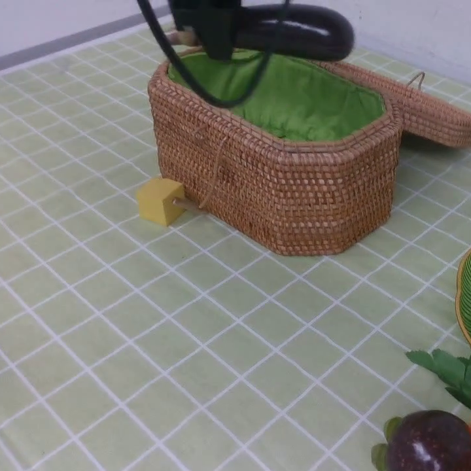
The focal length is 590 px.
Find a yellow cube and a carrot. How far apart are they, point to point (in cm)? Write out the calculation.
Yellow cube: pixel (163, 190), depth ≈ 59.5 cm
Carrot: pixel (468, 378), depth ≈ 45.3 cm
Offset across the image ≈ 30.9 cm
Depth offset = 59.5 − 45.3 = 14.2 cm
Total distance = √(offset across the image² + depth offset²) = √(30.9² + 14.2²) = 34.0 cm
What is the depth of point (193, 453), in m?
0.424
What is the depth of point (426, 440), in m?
0.374
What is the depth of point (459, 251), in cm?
60.2
